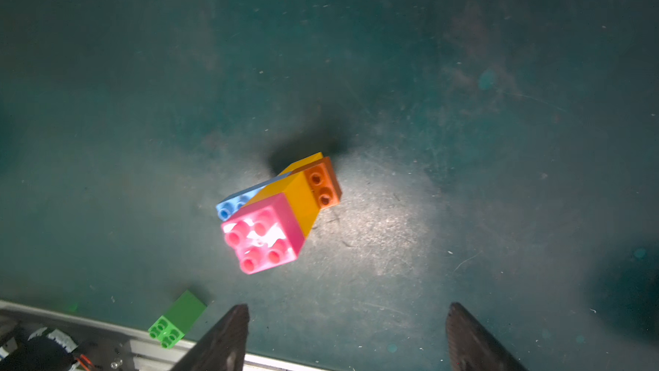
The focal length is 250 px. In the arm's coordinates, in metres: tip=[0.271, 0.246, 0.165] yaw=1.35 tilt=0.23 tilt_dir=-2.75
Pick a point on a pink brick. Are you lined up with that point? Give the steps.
Pink brick: pixel (264, 237)
Spot straight below the gripper: (363, 189)
Error right in the picture ≈ -0.046 m
Error up in the picture ≈ 0.010 m, after correcting for the viewing angle (in raw pixels, the point is below the landing spot)
Picture right, in the arm's axes = (cos(yaw), sin(yaw)) = (cos(1.35), sin(1.35)) = (0.219, 0.976)
Picture up, in the arm's axes = (-sin(yaw), cos(yaw)) = (-0.976, 0.219)
Move = error right · picture right + error up · picture up = -0.046 · (0.219, 0.976) + 0.010 · (-0.976, 0.219) = (-0.020, -0.043) m
New position = tip + move = (0.271, 0.246) + (-0.020, -0.043) = (0.251, 0.203) m
Distance to move = √((-0.020)² + (-0.043)²) = 0.047 m
Lined up (within 0.02 m)? 0.047 ≥ 0.02, so no
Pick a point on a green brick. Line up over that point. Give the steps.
Green brick: pixel (173, 325)
Spot straight below the gripper: (363, 189)
Error right in the picture ≈ -0.201 m
Error up in the picture ≈ -0.144 m
Picture right, in the arm's axes = (cos(yaw), sin(yaw)) = (cos(1.35), sin(1.35)) = (0.219, 0.976)
Picture up, in the arm's axes = (-sin(yaw), cos(yaw)) = (-0.976, 0.219)
Move = error right · picture right + error up · picture up = -0.201 · (0.219, 0.976) + (-0.144) · (-0.976, 0.219) = (0.097, -0.228) m
New position = tip + move = (0.271, 0.246) + (0.097, -0.228) = (0.368, 0.018) m
Distance to move = √(0.097² + (-0.228)²) = 0.248 m
Already lined up (within 0.02 m)? 0.248 ≥ 0.02, so no
